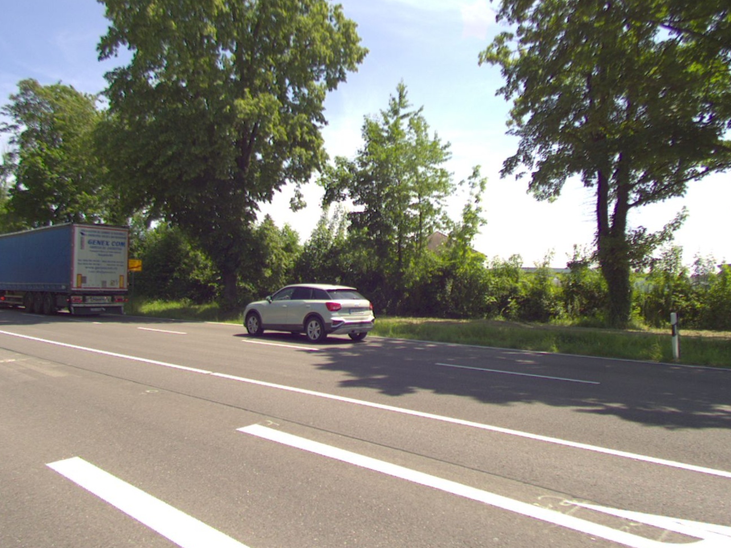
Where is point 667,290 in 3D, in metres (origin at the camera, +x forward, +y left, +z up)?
(24.53, -12.91, -0.69)

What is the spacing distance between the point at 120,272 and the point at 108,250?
1068 millimetres

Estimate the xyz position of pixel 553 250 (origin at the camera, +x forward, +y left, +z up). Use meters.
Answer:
(26.19, -8.61, 1.05)

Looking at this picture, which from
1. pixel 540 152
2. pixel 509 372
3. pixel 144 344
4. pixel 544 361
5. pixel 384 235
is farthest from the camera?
pixel 384 235

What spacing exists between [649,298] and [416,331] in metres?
11.9

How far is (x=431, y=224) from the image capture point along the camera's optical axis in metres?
26.5

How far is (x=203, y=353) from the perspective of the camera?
1181 centimetres

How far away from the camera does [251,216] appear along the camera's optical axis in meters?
26.8

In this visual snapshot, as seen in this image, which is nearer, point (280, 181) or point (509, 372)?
point (509, 372)

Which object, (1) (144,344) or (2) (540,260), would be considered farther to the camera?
(2) (540,260)

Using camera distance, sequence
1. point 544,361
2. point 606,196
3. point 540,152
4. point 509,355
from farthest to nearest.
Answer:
point 606,196
point 540,152
point 509,355
point 544,361

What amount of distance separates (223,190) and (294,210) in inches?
135

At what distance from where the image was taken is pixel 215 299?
33.0 meters

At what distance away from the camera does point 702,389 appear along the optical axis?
26.9 feet

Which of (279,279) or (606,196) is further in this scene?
(279,279)

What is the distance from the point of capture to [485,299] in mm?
26626

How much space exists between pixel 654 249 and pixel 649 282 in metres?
4.76

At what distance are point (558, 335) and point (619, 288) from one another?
20.4 feet

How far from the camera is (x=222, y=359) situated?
1104 cm

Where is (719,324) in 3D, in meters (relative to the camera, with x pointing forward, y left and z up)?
(23.07, -14.19, -1.98)

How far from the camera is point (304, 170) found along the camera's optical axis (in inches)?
1003

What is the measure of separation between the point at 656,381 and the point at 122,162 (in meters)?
24.2

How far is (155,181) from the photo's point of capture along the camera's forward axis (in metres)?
25.4
